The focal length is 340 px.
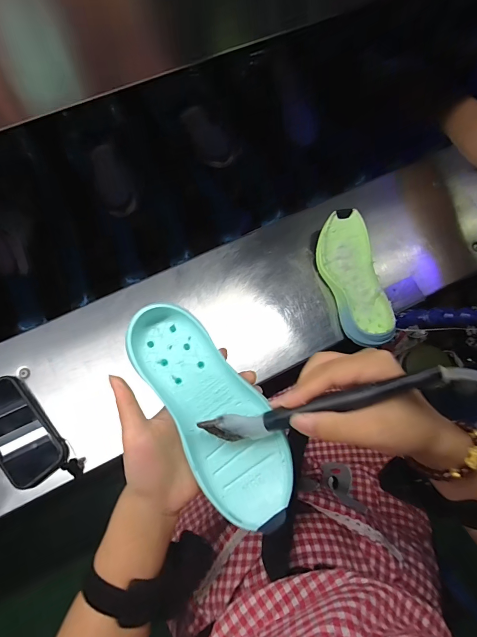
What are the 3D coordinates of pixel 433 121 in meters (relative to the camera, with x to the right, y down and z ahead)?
(0.381, -0.382, 0.671)

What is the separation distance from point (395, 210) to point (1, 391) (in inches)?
28.74

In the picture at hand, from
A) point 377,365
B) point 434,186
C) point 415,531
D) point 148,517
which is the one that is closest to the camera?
point 377,365

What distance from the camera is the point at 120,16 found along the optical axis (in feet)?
1.767

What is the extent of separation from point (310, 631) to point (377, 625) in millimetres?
56

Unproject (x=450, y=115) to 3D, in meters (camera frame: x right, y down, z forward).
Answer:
(0.398, -0.377, 0.644)

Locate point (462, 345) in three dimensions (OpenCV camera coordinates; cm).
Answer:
(63.2, 7.9, 94.1)

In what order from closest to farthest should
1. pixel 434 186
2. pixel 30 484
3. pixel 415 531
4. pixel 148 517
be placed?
pixel 148 517 < pixel 415 531 < pixel 30 484 < pixel 434 186

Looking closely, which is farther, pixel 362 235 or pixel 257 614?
pixel 362 235

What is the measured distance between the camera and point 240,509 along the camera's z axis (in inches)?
10.22

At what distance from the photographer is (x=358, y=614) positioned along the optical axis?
22.9cm

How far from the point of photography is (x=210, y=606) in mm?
332

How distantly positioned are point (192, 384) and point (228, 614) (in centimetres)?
20.6

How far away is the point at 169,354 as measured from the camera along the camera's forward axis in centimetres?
28.9

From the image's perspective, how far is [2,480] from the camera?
46.6 centimetres

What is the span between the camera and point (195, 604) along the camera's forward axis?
0.341 metres

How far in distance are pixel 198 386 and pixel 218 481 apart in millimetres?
78

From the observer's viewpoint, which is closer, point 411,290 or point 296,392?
point 296,392

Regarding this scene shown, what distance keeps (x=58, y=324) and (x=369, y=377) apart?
1.580 ft

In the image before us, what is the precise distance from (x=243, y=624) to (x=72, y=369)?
401 mm

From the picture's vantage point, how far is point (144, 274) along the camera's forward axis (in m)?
0.637

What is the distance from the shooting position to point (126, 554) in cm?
26.2

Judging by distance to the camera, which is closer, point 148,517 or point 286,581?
point 148,517
